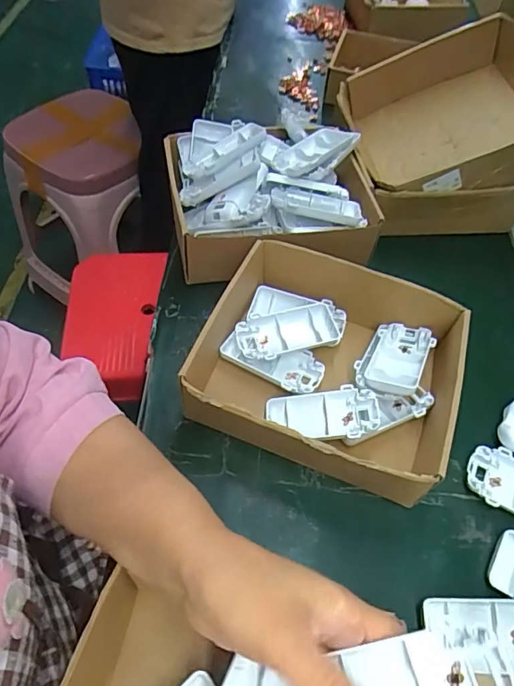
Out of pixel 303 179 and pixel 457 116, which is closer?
pixel 303 179

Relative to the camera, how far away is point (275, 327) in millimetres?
471

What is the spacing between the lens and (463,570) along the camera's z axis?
1.228 ft

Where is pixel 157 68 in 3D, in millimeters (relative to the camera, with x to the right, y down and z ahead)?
(-181, -499, 891)

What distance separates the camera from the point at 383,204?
21.23 inches

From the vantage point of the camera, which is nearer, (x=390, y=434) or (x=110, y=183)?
(x=390, y=434)

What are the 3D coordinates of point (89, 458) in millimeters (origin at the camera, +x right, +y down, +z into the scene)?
(-106, 73, 313)

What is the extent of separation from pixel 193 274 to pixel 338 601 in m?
0.35

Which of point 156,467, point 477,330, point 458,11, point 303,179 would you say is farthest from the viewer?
point 458,11

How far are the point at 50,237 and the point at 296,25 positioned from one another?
820 mm

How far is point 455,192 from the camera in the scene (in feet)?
1.77

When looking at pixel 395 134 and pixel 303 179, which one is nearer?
pixel 303 179

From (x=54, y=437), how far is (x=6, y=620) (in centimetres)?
11.6

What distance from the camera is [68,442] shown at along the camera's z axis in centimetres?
32.5

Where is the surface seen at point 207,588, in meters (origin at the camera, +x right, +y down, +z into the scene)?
(-0.025, 0.122, 0.244)

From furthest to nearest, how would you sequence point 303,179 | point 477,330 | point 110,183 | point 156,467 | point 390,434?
point 110,183
point 477,330
point 303,179
point 390,434
point 156,467

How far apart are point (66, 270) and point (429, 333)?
113.2 centimetres

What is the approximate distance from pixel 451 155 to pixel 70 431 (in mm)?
531

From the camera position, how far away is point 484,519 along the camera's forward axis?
401mm

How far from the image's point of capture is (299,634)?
0.751ft

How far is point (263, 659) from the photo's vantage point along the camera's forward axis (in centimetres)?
23.1

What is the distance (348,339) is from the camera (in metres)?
0.50

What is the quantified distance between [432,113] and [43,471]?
0.60 meters
